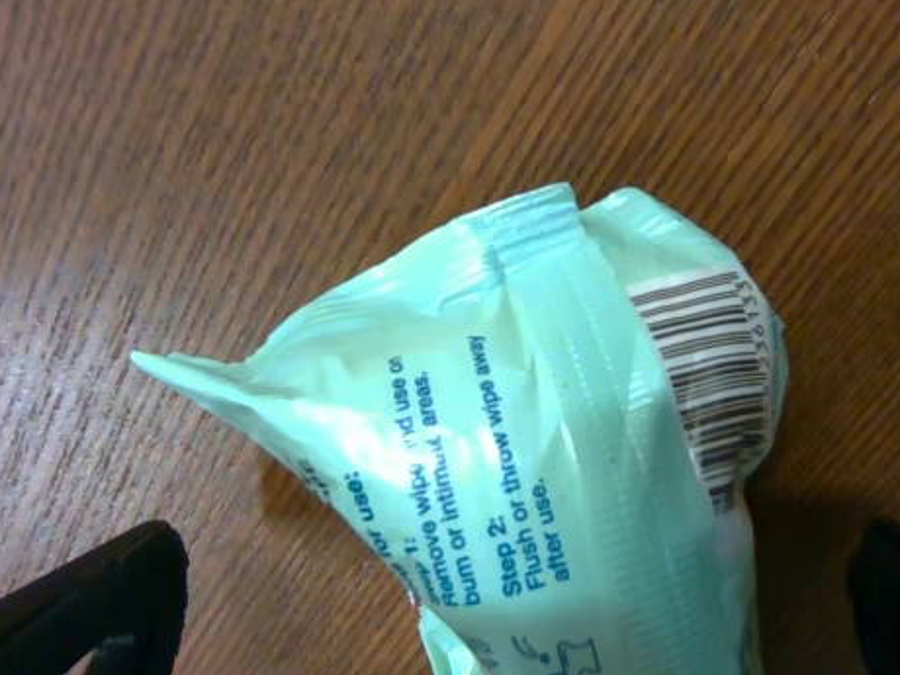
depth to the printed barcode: 7.0 centimetres
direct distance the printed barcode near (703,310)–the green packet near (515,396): 2.3 centimetres
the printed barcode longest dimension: 2.2 centimetres
